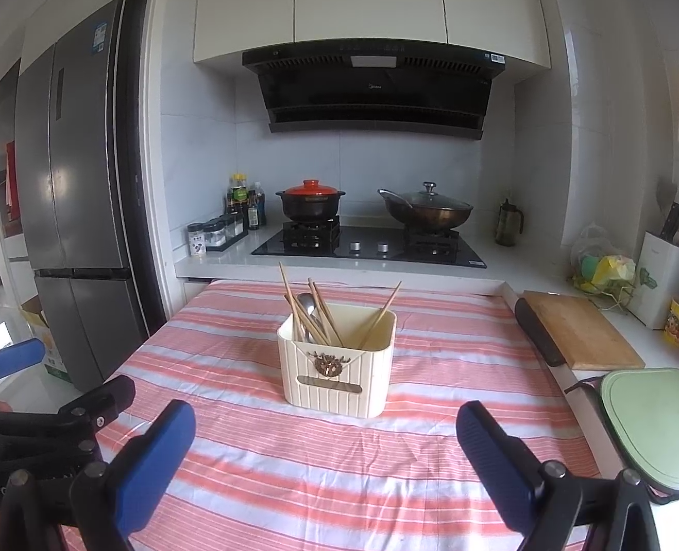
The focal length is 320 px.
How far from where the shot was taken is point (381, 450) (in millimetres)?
379

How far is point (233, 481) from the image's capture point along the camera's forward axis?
320 mm

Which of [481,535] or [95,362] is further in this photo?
[95,362]

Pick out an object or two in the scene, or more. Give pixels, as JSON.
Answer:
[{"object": "green board", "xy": [668, 426]}]

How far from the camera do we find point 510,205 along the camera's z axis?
115.4 cm

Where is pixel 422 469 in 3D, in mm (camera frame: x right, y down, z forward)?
(112, 249, 344)

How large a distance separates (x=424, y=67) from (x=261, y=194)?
870mm

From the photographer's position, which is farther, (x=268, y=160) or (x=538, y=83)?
(x=268, y=160)

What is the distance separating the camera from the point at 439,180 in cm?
129.1

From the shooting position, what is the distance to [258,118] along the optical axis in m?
1.29

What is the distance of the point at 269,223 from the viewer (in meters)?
1.45

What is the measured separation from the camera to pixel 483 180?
1.26 metres

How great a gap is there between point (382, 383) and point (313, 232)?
77.4 cm

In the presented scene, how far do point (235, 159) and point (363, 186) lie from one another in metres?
0.60

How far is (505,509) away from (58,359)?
2146 mm

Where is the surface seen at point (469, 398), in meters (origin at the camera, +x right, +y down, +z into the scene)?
(0.218, 0.199, 0.465)

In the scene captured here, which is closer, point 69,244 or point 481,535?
point 481,535

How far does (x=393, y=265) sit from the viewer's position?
2.969 feet
